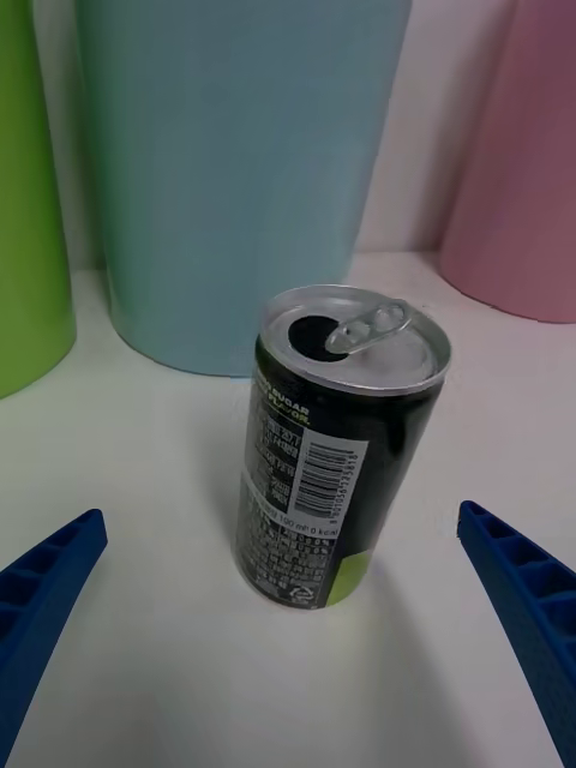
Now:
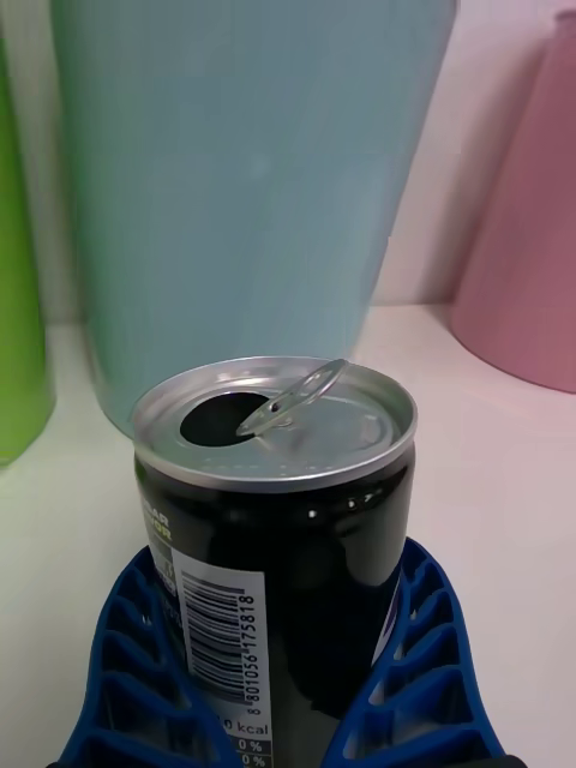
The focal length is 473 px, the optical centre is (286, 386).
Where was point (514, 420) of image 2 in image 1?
[499, 345]
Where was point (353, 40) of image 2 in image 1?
out of view
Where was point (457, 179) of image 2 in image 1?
[443, 127]
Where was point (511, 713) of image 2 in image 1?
hidden
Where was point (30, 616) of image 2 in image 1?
[75, 488]
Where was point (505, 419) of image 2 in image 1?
[491, 345]
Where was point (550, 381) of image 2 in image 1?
[533, 313]
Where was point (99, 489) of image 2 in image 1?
[124, 397]
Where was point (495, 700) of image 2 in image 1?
hidden
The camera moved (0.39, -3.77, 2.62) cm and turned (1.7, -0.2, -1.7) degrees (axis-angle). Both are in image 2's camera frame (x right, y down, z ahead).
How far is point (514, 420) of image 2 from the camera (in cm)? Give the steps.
Same point in image 1: (499, 345)
Lens distortion: small
With the camera's turn undone = (499, 345) rotated by (-1.7, 0.2, 1.7) degrees = (501, 365)
Disparity in y = 365 - 420 = -55 px
Pixels from centre = 365 - 386 = -21 px
Depth = (focal length · move down - pixels from centre · move ahead) / disparity = (473 · (-3.77) - (-21) · 2.62) / (-55) = (-1783.21 - (-55.02)) / (-55) = -1728.19 / (-55) = 31.4 cm
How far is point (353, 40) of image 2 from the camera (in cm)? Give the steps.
Same point in image 1: out of view, so can't triangulate
Depth ≈ 13.9 cm
